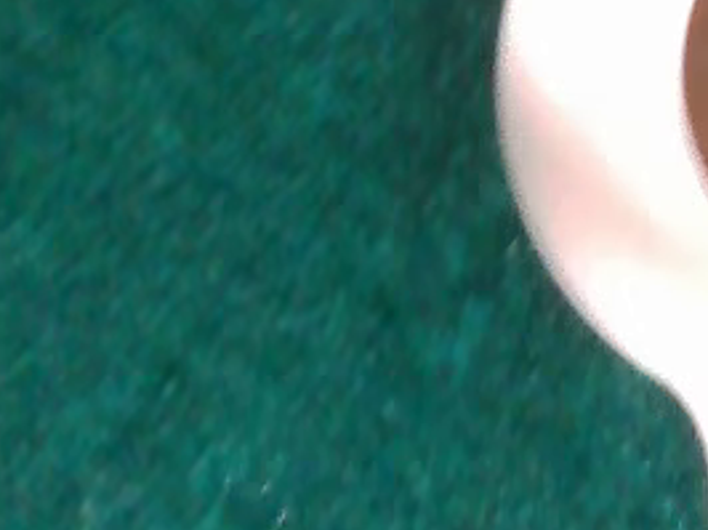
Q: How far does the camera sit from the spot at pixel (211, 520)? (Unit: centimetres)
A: approximately 21.2 centimetres
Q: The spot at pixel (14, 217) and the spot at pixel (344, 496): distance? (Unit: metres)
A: approximately 0.057 metres
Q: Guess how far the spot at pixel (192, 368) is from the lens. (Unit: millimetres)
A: approximately 213 millimetres
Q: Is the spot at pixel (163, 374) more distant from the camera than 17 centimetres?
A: yes
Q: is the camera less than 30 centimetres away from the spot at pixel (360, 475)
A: yes
